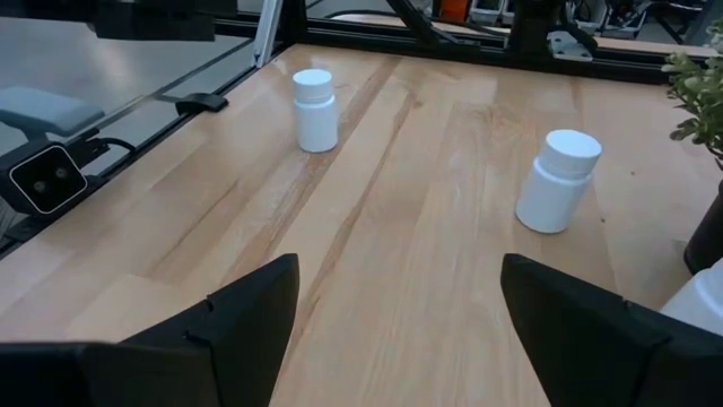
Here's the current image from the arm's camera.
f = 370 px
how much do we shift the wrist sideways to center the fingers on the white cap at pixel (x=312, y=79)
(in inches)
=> Left 2.2 in
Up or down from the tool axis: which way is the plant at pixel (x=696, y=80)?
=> Up
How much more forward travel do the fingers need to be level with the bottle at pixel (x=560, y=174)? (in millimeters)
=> About 145 mm
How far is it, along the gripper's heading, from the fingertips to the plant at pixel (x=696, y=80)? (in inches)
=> About 4.1 in
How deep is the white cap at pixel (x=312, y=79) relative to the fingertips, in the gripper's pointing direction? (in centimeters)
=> About 24.9 cm
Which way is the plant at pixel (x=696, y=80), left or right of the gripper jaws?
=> Right
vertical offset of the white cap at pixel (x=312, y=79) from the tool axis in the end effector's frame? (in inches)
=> Up 1.8 in
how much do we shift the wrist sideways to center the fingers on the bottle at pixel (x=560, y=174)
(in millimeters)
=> Right 123 mm
